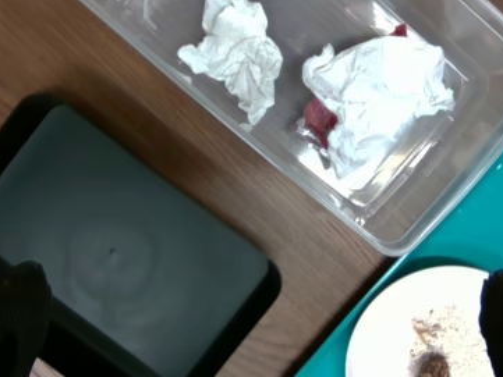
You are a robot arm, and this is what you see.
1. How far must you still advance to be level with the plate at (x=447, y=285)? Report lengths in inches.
About 9.4 in.
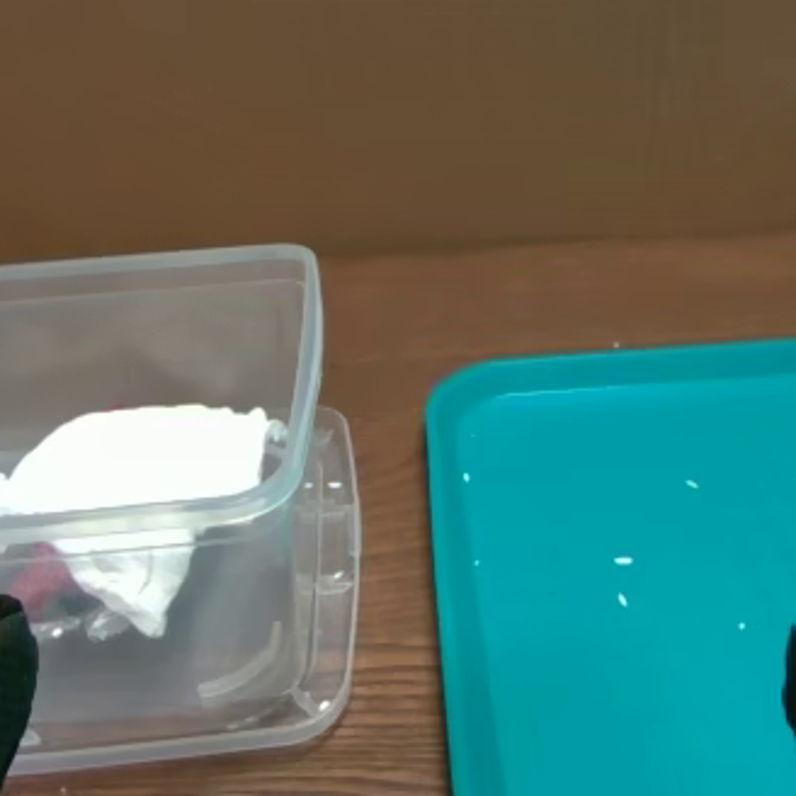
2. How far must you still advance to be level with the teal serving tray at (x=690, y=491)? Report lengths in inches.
About 8.8 in.
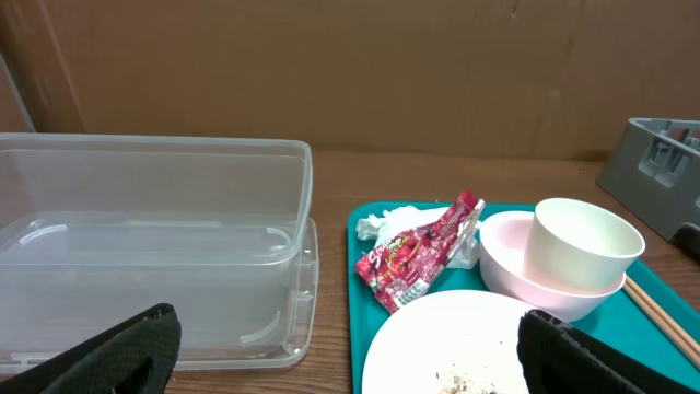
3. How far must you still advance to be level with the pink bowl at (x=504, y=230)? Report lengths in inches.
About 9.5 in.
